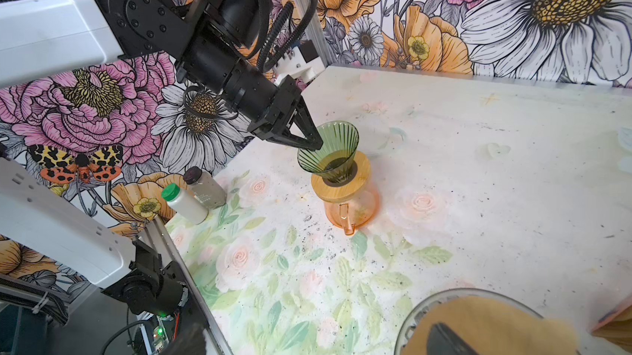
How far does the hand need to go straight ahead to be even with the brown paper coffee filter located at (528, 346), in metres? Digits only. 0.038
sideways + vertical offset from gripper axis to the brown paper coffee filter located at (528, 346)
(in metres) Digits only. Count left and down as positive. (-0.136, 0.064)
